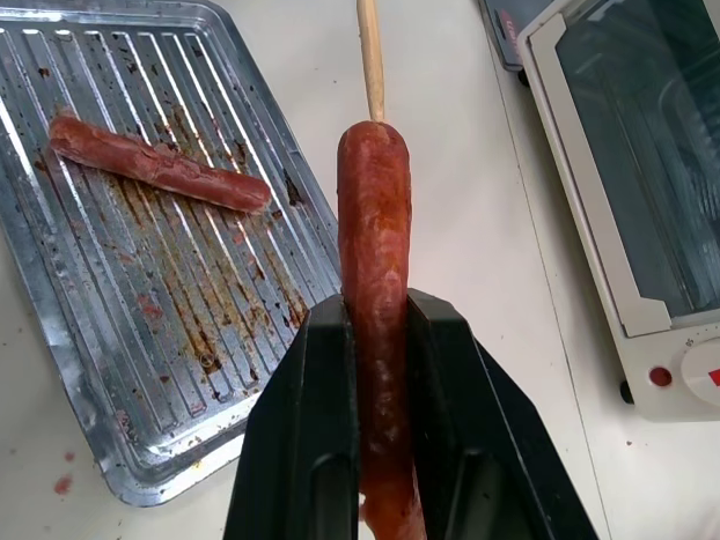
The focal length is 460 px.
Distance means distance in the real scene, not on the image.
Q1. Say how far the spot at pixel <449, 14> is from the spot at pixel <15, 311>. A rough figure will do.
A1. 39 centimeters.

Q2. Which is the more faraway one, the spot at pixel <15, 311> or the spot at pixel <261, 433>?
A2. The spot at pixel <15, 311>.

Q3. How far is the spot at pixel <454, 109> from the spot at pixel <389, 234>? A rough figure will do.
A3. 30 centimeters.

Q4. Say how far the spot at pixel <261, 433> is from the spot at pixel <228, 281>. A rough figure will do.
A4. 15 centimeters.

